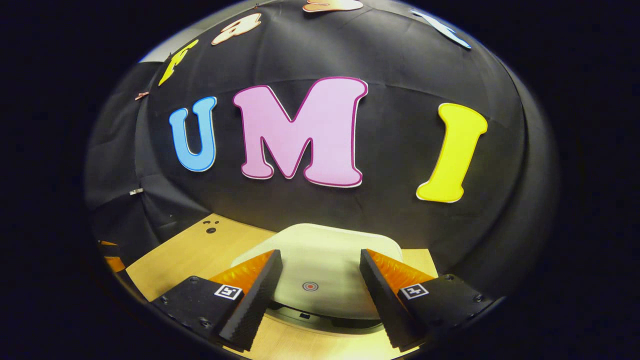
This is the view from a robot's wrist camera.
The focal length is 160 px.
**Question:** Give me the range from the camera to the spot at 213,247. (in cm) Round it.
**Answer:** Around 50 cm.

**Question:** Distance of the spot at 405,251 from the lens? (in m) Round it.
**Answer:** 0.53 m or so.

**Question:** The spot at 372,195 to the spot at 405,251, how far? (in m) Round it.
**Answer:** Approximately 0.36 m.

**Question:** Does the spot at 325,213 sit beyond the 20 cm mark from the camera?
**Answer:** Yes.

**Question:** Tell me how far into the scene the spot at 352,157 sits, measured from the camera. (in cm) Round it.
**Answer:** The depth is 36 cm.

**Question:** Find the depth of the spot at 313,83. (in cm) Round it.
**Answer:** The spot at 313,83 sits about 30 cm away.

